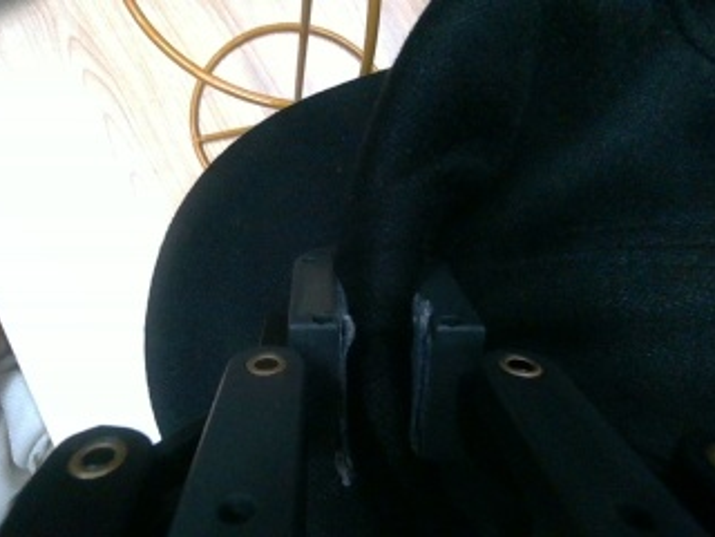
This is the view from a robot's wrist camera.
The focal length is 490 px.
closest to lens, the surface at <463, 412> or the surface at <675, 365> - The surface at <463, 412>
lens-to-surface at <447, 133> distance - 4 inches
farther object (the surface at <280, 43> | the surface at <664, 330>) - The surface at <280, 43>
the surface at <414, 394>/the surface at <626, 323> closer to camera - The surface at <414, 394>
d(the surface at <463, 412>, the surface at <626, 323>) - 3 inches
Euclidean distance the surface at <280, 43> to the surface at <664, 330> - 14 inches
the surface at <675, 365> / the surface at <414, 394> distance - 4 inches
